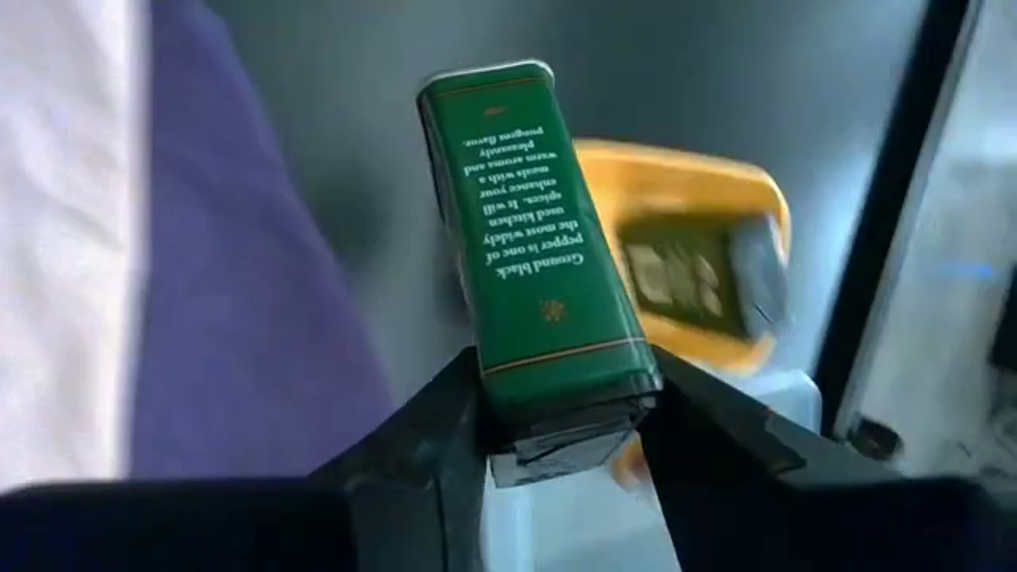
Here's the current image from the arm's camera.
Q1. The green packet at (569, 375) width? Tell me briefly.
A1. Roughly 2.8 centimeters.

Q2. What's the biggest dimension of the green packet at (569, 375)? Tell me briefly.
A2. around 9.1 centimeters

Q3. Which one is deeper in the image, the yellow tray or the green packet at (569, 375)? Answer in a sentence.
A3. It's the yellow tray.

